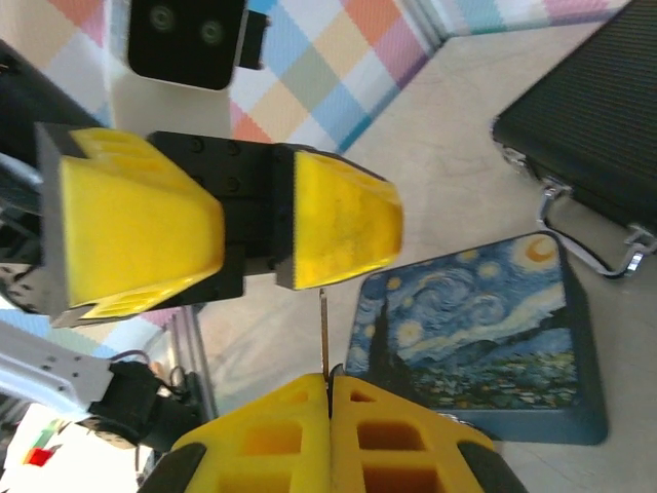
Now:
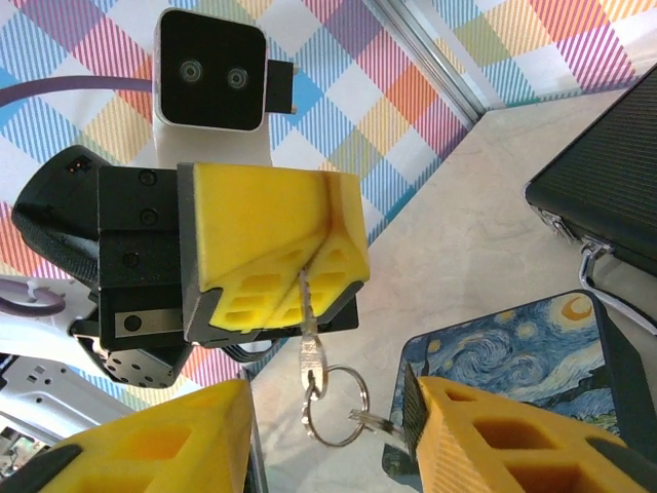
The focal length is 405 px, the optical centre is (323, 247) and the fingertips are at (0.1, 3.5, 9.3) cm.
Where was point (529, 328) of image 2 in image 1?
[491, 268]
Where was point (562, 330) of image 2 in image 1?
[524, 271]
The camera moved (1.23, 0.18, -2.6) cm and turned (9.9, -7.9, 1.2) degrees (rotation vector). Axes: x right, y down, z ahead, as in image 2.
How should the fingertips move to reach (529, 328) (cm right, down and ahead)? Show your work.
Match in image 1: (491, 268)
Lens distortion: small
With the camera's turn undone = (491, 268) rotated by (-9.9, 7.9, -1.2) degrees = (568, 339)
Disparity in x = 568 - 529 = 39 px
Pixels from centre = 568 - 323 = 245 px
Depth = (focal length * move right - pixels from centre * move ahead) / disparity = (405 * 1.23 - 245 * (-2.6)) / 39 = (498.15 - (-637)) / 39 = 1135.15 / 39 = 29.1 cm
Right of the camera ~ 14.9 cm
Down from the camera ~ 5.8 cm
Offset = (right, down, depth) - fingertips = (14.9, 5.8, 29.1) - (0.1, 3.5, 9.3) = (14.8, 2.3, 19.8) cm
Between the fingers? no
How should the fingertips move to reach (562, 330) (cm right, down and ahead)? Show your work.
Match in image 1: (524, 271)
Lens distortion: small
With the camera's turn undone = (524, 271) rotated by (-9.9, 7.9, -1.2) degrees = (607, 343)
Disparity in x = 607 - 562 = 45 px
Pixels from centre = 607 - 323 = 284 px
Depth = (focal length * move right - pixels from centre * move ahead) / disparity = (405 * 1.23 - 284 * (-2.6)) / 45 = (498.15 - (-738.4)) / 45 = 1236.55 / 45 = 27.5 cm
Right of the camera = (x - centre x) * depth / focal length = (562 - 323) * 27.5 / 405 = 16.2 cm
Down from the camera = (y - centre y) * depth / focal length = (330 - 247) * 27.5 / 405 = 5.6 cm
Offset = (right, down, depth) - fingertips = (16.2, 5.6, 27.5) - (0.1, 3.5, 9.3) = (16.1, 2.1, 18.2) cm
Between the fingers? no
